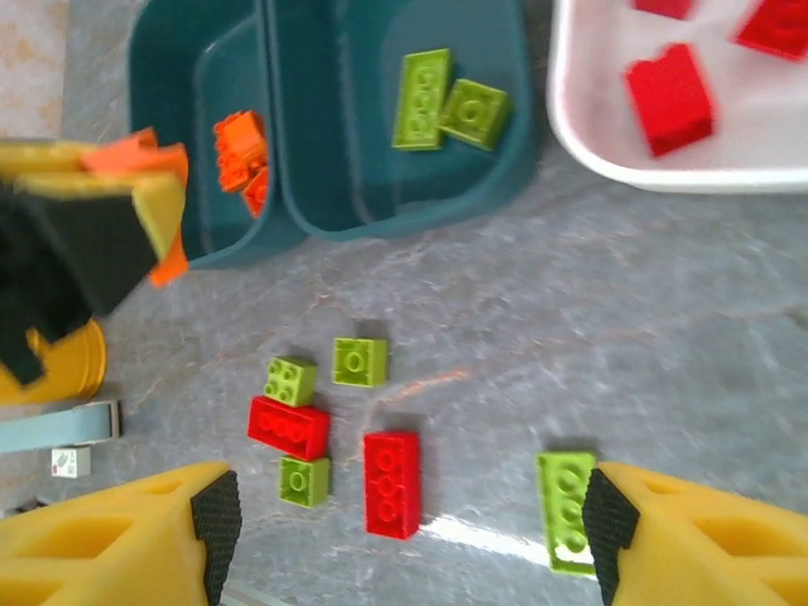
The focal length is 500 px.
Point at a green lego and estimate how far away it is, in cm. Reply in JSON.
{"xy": [564, 472], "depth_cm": 26.9}
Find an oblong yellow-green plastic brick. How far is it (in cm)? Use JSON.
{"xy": [424, 70], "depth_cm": 32.7}
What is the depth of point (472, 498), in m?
0.308
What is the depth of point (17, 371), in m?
0.181
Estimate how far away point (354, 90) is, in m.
0.372
